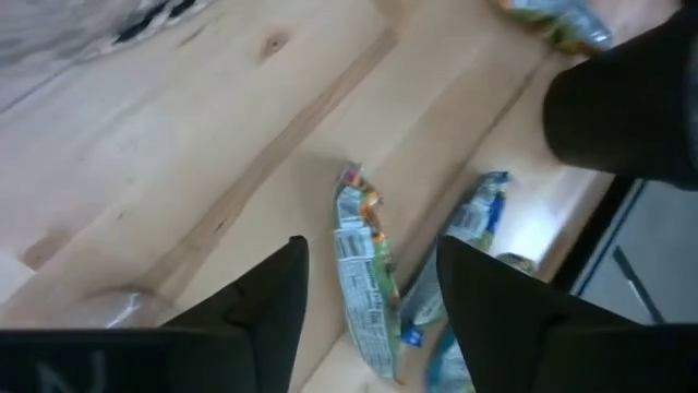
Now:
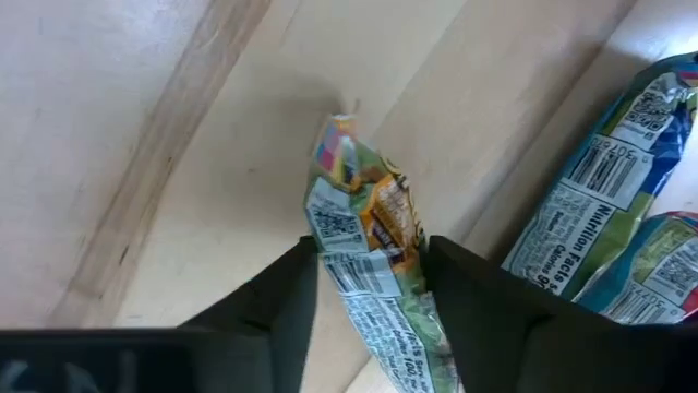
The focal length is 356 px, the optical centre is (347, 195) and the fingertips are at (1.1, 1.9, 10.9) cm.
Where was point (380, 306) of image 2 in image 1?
[361, 268]
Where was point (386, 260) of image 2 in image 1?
[370, 234]
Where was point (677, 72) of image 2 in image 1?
[494, 178]
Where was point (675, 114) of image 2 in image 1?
[495, 195]
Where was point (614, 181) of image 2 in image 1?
[474, 225]
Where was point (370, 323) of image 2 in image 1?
[352, 286]
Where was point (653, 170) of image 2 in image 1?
[490, 221]
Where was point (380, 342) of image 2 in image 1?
[356, 301]
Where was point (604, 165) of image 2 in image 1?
[469, 217]
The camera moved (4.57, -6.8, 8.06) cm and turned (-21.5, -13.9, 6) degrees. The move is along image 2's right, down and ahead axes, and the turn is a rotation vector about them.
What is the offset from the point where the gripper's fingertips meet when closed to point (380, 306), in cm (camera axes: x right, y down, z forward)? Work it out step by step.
In image 1: (361, 268)
Lens distortion: small
Without the rotation = (361, 268) rotated by (21.5, 13.9, -6) degrees = (451, 126)
Disparity in y = 126 - 306 = -180 px
Pixels from centre = 126 - 195 = -69 px
Depth = (focal length · move down - pixels from centre · move ahead) / disparity = (356 · (-6.8) - (-69) · 8.06) / (-180) = (-2420.8 - (-556.14)) / (-180) = -1864.66 / (-180) = 10.4 cm
Right of the camera = (x - centre x) · depth / focal length = (380 - 347) · 10.4 / 356 = 1.0 cm
Down from the camera = (y - centre y) · depth / focal length = (306 - 195) · 10.4 / 356 = 3.2 cm
From the fingertips = (right, down, depth) - fingertips = (1.0, 3.2, 10.4) - (1.1, 1.9, 10.9) = (-0.1, 1.3, -0.5) cm
Between the fingers? maybe
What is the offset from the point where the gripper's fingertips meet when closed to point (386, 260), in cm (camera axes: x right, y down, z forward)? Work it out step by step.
In image 1: (370, 234)
Lens distortion: small
Without the rotation = (370, 234) rotated by (21.5, 13.9, -6) degrees = (460, 88)
Disparity in y = 88 - 260 = -172 px
Pixels from centre = 88 - 195 = -107 px
Depth = (focal length · move down - pixels from centre · move ahead) / disparity = (356 · (-6.8) - (-107) · 8.06) / (-172) = (-2420.8 - (-862.42)) / (-172) = -1558.38 / (-172) = 9.1 cm
Right of the camera = (x - centre x) · depth / focal length = (386 - 347) · 9.1 / 356 = 1.0 cm
Down from the camera = (y - centre y) · depth / focal length = (260 - 195) · 9.1 / 356 = 1.7 cm
From the fingertips = (right, down, depth) - fingertips = (1.0, 1.7, 9.1) - (1.1, 1.9, 10.9) = (-0.1, -0.2, -1.8) cm
Between the fingers? yes
